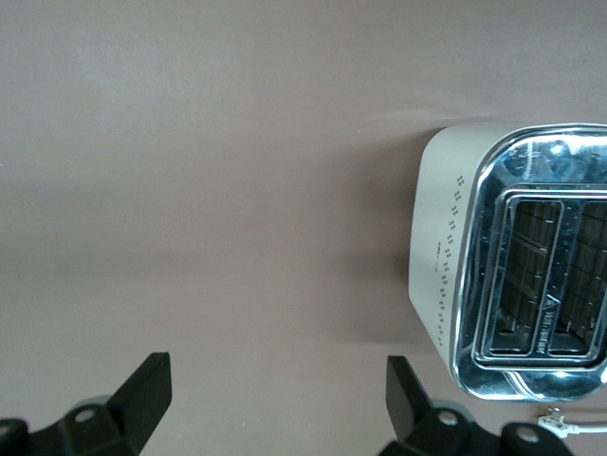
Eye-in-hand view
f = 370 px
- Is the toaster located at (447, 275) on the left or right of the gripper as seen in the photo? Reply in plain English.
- That's right.
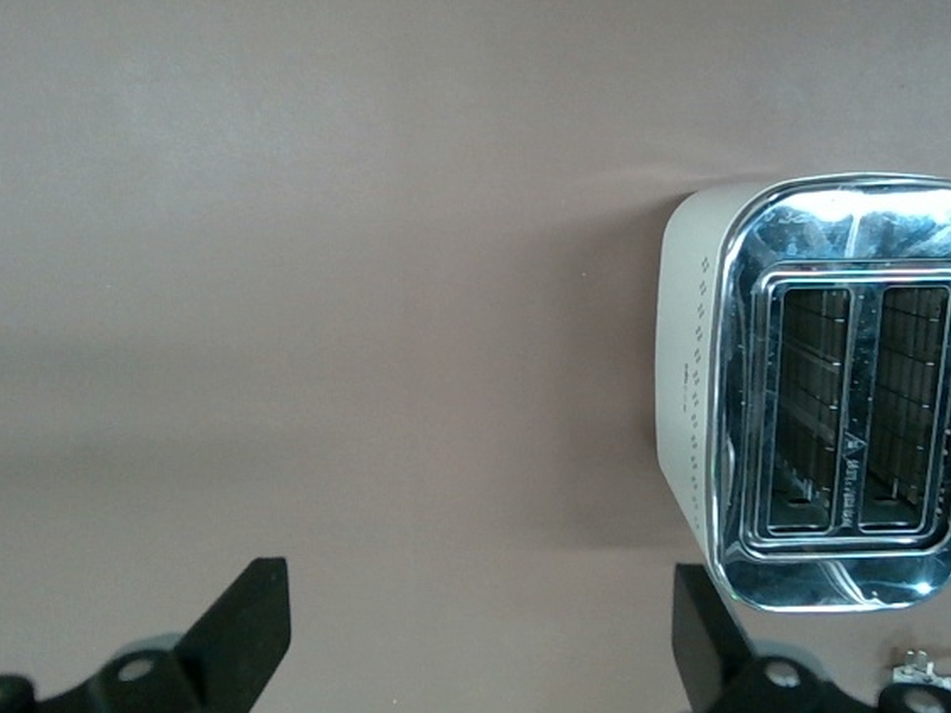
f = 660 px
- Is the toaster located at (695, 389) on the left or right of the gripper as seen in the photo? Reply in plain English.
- That's right.
